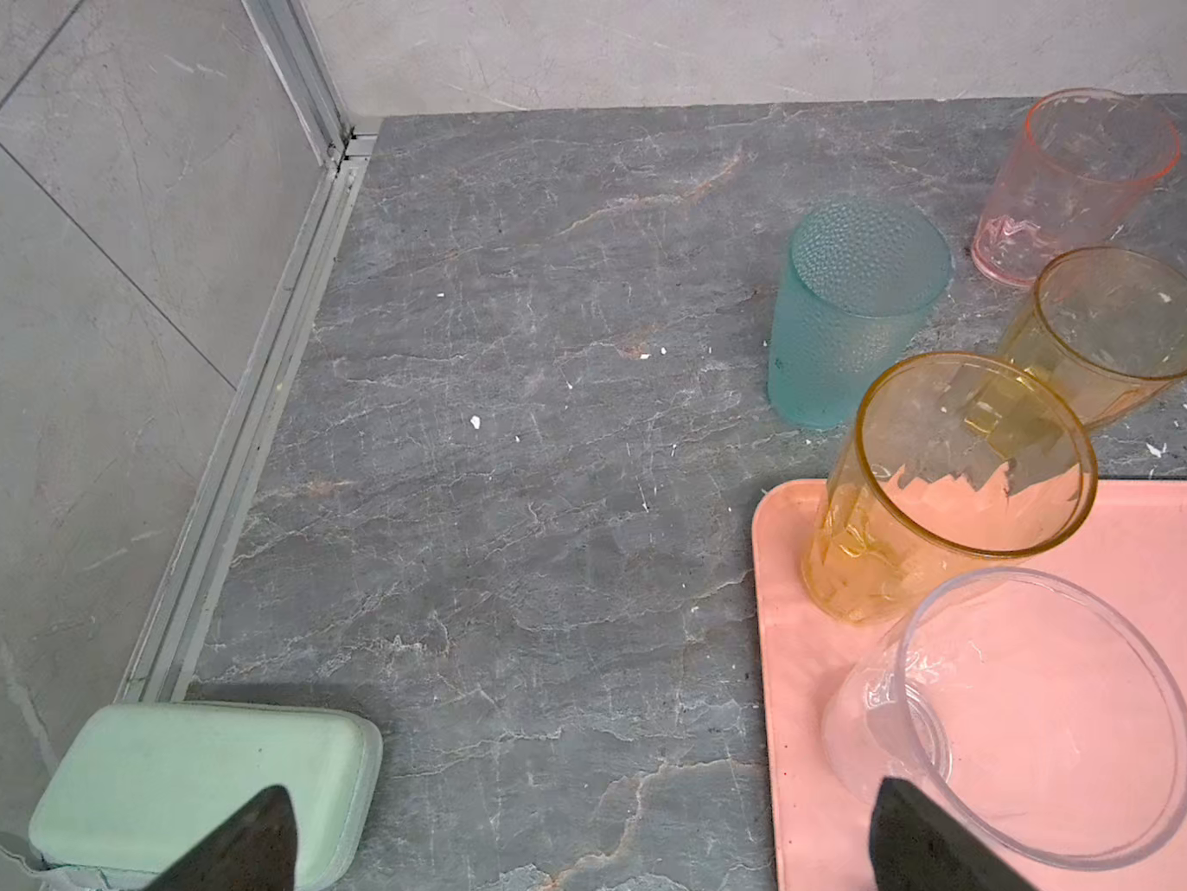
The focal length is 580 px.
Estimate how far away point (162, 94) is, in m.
0.413
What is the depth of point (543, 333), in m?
0.439
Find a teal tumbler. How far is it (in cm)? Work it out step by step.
Location: (865, 272)
Edge pixels: (776, 298), (917, 330)
Span in the image = sqrt((917 - 776)**2 + (330 - 298)**2) = 145 px
True span ~ 7.1 cm
Distance from the camera = focal length * true span / span in the image = 580 * 7.1 / 145 = 28.4 cm
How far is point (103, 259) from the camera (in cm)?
37.4
